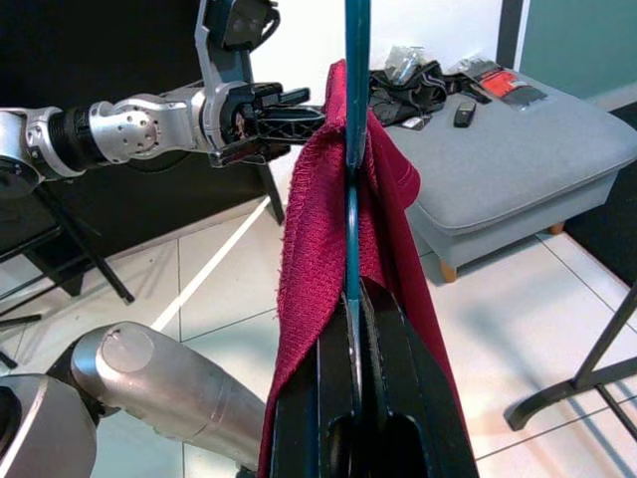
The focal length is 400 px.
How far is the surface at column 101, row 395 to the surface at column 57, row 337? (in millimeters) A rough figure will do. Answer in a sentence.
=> The direct distance between the surface at column 101, row 395 and the surface at column 57, row 337 works out to 1122 mm.
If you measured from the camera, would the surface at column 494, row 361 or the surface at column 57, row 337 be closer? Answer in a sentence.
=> In this photo, of the surface at column 494, row 361 and the surface at column 57, row 337, the one closer to the camera is the surface at column 494, row 361.
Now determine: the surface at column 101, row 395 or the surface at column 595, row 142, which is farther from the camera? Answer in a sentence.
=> Of the surface at column 101, row 395 and the surface at column 595, row 142, the camera is farther from the surface at column 595, row 142.
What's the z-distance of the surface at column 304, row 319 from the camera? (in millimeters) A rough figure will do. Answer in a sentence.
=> The range from the camera to the surface at column 304, row 319 is 81 mm.
